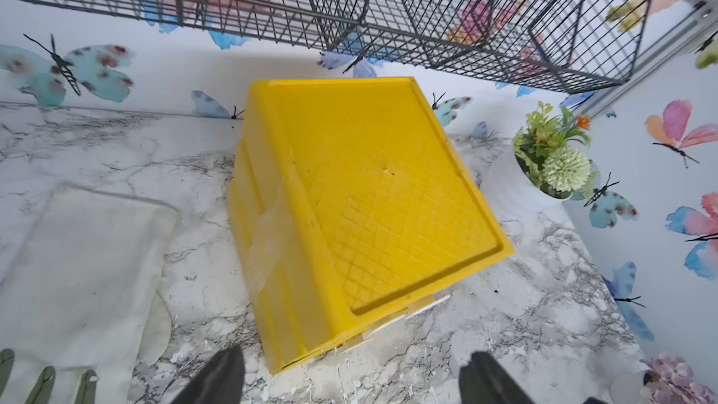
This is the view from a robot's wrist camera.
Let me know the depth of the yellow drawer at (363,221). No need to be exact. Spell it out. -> Twenty-six centimetres
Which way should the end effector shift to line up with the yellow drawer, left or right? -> Right
